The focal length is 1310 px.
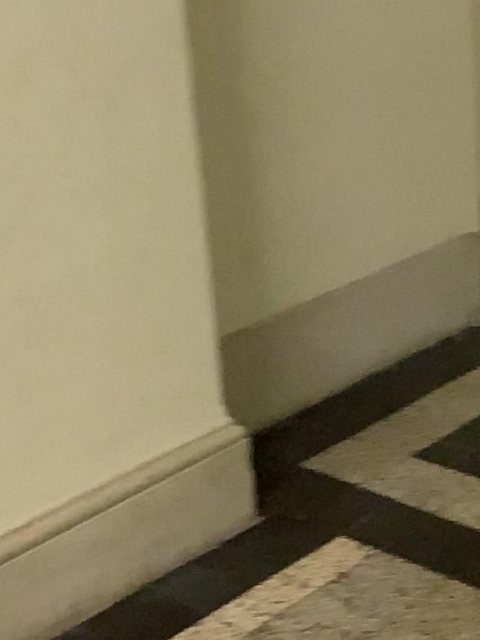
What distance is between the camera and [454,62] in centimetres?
391

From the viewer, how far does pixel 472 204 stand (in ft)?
13.9

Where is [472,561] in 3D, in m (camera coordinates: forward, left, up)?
(2.86, -0.50, -0.52)

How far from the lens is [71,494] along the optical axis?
9.14ft

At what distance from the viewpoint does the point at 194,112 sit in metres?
3.29

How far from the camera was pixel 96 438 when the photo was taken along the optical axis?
2.82 m

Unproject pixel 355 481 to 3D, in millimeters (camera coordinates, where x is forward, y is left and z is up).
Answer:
(3286, -286, -396)

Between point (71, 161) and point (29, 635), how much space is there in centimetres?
96

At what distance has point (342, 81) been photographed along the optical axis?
364cm

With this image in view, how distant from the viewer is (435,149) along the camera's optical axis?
13.0 feet

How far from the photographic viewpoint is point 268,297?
3.59 metres

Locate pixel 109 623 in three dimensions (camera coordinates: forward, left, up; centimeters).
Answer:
(277, 27, -62)

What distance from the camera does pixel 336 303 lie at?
12.4 ft
